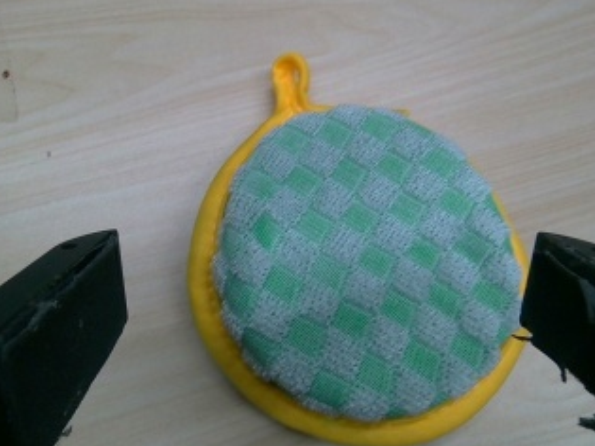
Measured from the camera, the pot holder at pixel (361, 280) is 0.133 meters away.
Between the point at (518, 382) and the point at (221, 276), the one lying at greater depth is the point at (518, 382).
The distance from the camera to the point at (578, 399) comes out to 0.159 meters.
From the look of it, the point at (288, 184) is 0.141 meters from the camera.
From the viewpoint of this photo, the point at (272, 420) is 0.144 meters away.
The point at (316, 301) has a depth from the camera of 0.129 meters.
